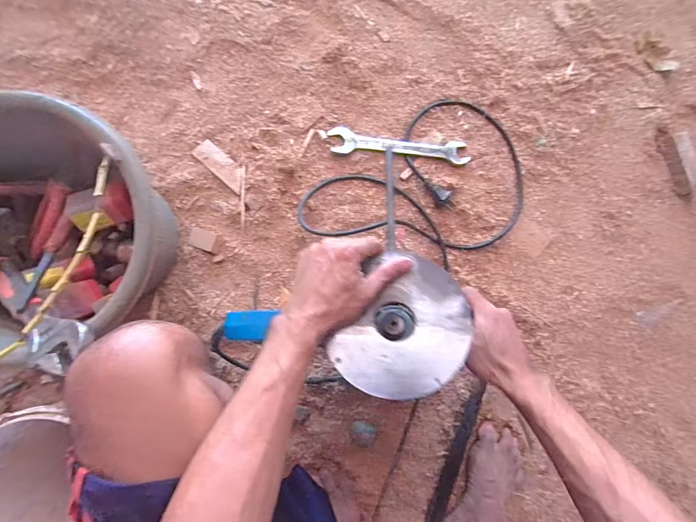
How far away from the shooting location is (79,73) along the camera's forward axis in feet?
1.906

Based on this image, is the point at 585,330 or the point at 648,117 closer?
the point at 585,330

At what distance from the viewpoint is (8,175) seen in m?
0.450

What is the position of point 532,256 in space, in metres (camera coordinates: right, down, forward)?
(0.322, -0.008, 0.624)

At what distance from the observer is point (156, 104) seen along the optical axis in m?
0.587

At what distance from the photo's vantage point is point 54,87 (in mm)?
575

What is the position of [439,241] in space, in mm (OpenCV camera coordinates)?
(153, -33, 599)

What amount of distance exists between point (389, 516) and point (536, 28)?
2.933 ft

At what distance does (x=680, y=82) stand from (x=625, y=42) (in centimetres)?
13.5

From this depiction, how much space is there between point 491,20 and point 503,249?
1.422ft

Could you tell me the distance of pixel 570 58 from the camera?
67.1cm

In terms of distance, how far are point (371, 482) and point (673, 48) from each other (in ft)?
3.254

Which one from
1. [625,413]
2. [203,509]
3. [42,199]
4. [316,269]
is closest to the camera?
[203,509]

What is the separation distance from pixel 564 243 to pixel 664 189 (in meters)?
0.226

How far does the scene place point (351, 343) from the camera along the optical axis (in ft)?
1.222

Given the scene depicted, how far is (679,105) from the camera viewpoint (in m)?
0.692

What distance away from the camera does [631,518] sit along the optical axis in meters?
0.286

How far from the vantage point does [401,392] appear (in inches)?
14.16

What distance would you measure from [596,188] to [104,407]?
30.85 inches

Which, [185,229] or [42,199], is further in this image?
[185,229]

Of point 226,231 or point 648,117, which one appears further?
point 648,117

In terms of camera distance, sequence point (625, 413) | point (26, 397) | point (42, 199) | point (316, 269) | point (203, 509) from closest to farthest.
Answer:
point (203, 509)
point (316, 269)
point (42, 199)
point (26, 397)
point (625, 413)

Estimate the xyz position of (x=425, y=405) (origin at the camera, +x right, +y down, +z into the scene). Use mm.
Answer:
(125, 233, 577)
